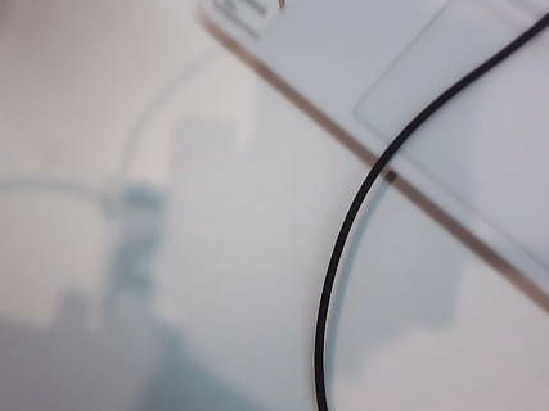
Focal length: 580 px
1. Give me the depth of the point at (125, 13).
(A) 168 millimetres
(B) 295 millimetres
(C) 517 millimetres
B
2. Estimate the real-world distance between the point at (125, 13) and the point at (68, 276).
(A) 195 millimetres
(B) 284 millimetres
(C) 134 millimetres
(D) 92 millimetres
C
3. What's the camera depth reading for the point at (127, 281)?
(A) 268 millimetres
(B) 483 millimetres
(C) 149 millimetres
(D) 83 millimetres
A
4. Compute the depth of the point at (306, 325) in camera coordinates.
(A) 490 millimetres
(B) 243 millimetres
B
